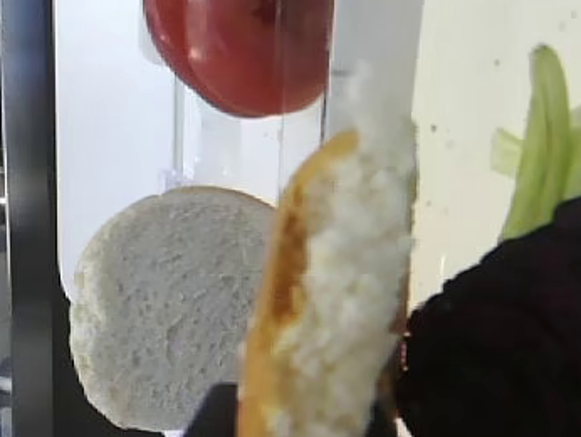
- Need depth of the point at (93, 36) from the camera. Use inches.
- 21.6 inches.
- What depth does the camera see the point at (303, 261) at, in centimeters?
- 8.9 centimeters.
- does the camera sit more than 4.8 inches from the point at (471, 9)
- Yes.
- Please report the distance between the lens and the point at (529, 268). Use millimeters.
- 129 millimeters.
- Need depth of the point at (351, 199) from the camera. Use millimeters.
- 90 millimeters.
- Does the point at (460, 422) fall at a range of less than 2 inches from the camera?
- No.
